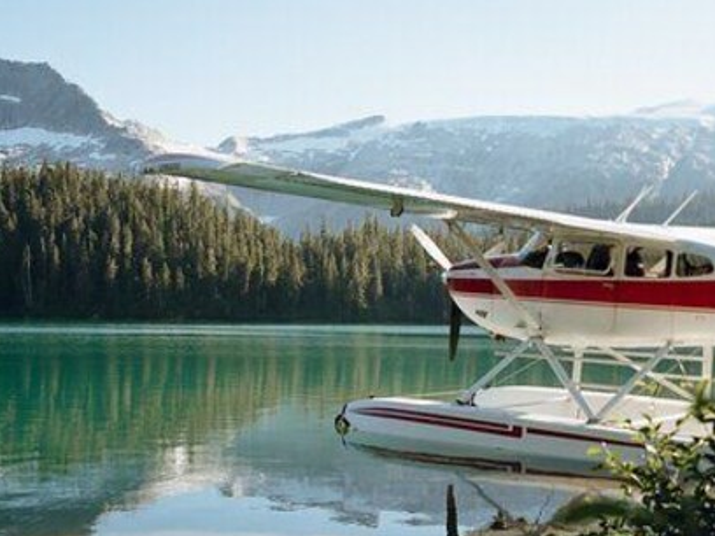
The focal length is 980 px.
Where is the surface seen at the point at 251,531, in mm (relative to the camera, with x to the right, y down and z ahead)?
(-1168, 2918, 10736)

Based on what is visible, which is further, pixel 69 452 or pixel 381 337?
pixel 381 337

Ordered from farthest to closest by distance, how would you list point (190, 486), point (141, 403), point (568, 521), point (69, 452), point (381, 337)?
point (381, 337) → point (141, 403) → point (69, 452) → point (190, 486) → point (568, 521)

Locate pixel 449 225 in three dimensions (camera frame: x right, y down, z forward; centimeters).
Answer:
(135, -62, 1426)

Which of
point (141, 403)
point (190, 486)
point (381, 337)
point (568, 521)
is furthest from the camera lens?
point (381, 337)

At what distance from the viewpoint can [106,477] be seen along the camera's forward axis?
14.4 m

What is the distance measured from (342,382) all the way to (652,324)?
1843 cm

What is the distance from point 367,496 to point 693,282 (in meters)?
5.26

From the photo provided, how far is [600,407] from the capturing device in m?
15.6

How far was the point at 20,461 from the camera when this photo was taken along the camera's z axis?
52.5ft

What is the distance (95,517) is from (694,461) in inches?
363

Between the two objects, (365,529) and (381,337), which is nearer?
(365,529)

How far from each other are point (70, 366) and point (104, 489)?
79.4ft

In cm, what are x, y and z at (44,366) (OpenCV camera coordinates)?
(-1150, 368, 3647)

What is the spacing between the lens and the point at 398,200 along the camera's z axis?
12.4 meters

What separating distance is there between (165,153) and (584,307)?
21.9 ft

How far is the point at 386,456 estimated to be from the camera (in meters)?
14.6

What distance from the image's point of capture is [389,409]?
14611 mm

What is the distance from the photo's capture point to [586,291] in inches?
548

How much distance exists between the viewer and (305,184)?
37.7ft

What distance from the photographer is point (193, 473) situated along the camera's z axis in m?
14.5

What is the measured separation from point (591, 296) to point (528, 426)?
83.9 inches

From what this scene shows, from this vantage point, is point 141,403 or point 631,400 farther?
point 141,403
